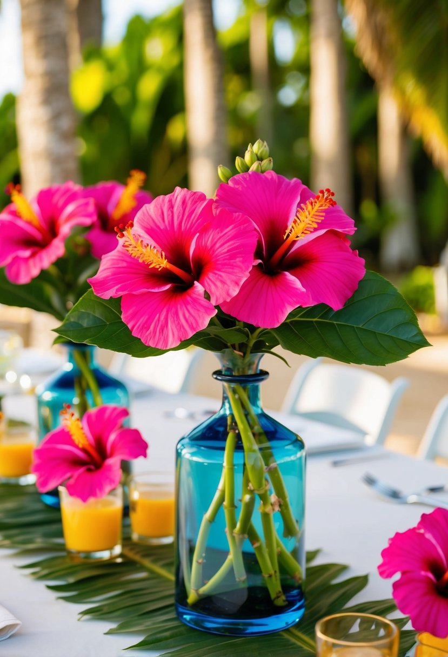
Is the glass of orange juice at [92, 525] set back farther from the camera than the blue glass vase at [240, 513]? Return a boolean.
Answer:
True
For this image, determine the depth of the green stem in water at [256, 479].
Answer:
About 44.7 inches.
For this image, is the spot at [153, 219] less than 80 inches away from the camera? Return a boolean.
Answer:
True
